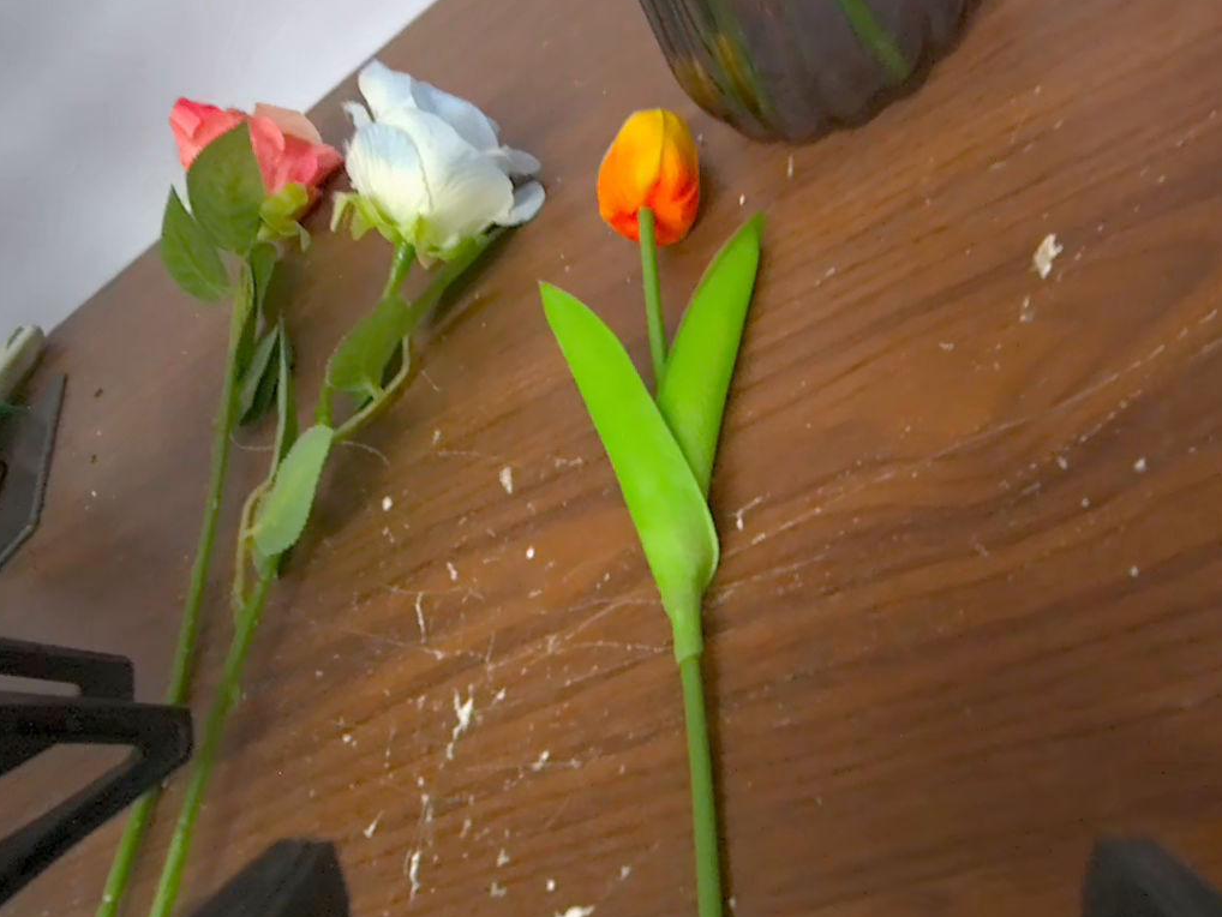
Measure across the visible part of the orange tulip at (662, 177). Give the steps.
True size: about 3.3 cm
Edges: (598, 177), (699, 177)
Size in pixels = 699 - 598 = 101 px
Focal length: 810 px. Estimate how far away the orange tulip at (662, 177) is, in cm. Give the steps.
Distance from the camera = focal length * true size / size in pixels = 810 * 3.3 / 101 = 26.5 cm
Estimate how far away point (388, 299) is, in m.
0.321
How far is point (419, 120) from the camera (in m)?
0.300
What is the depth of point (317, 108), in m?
0.547
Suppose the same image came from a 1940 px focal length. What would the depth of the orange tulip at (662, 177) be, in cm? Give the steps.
Distance from the camera = focal length * true size / size in pixels = 1940 * 3.3 / 101 = 63.4 cm
